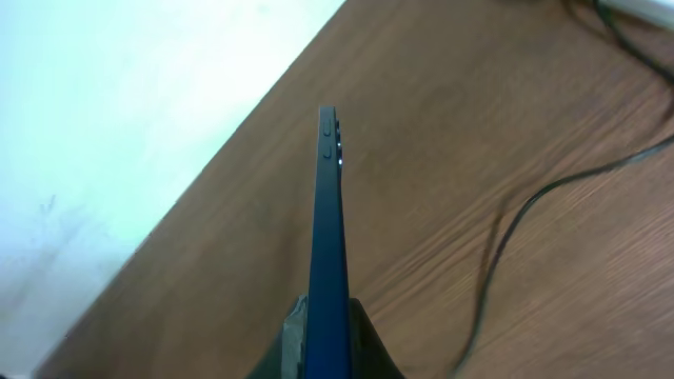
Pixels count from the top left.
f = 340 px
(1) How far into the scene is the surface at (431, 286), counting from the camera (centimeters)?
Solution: 33.2 cm
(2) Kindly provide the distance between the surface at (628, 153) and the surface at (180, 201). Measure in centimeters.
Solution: 66.4 cm
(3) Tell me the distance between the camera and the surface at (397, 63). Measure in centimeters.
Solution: 44.8 cm
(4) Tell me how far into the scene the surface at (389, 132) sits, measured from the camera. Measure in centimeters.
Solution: 42.0 cm
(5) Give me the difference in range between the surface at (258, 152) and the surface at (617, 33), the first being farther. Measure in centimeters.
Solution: 25.8 cm
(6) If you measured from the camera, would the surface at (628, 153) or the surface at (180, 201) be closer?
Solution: The surface at (628, 153)
